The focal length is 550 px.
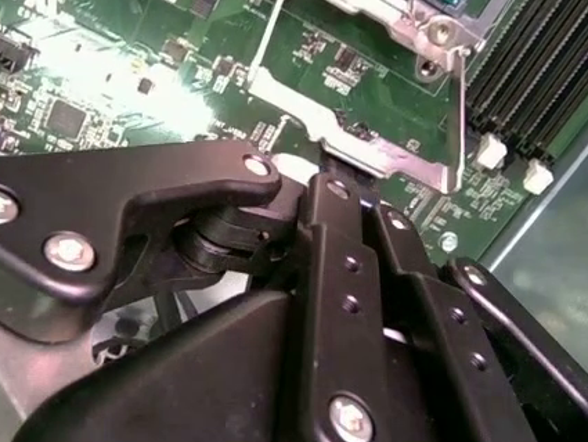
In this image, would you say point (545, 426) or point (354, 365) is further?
point (545, 426)

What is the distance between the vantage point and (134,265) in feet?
0.317

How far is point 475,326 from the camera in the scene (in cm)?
9.5

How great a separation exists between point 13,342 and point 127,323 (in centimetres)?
17.6

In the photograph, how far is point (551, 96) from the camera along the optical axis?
0.610 ft

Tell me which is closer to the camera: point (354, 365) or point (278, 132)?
point (354, 365)

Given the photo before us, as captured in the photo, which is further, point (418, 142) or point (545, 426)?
point (418, 142)

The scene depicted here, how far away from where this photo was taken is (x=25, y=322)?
0.223 ft

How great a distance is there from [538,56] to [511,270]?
0.255 feet

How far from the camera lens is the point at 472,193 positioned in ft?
0.681

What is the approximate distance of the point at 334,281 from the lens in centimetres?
8.7

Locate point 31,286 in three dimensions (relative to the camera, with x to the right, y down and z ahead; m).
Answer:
(-0.031, 0.008, 0.065)

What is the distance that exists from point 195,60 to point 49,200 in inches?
4.47

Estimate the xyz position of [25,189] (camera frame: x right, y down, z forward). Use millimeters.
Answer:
(-37, -4, 76)

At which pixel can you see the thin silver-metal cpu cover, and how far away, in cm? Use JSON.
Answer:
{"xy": [388, 18], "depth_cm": 17.0}

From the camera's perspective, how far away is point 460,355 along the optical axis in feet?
0.279

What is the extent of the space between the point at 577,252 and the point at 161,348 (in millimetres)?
156

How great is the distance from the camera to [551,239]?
0.194 meters
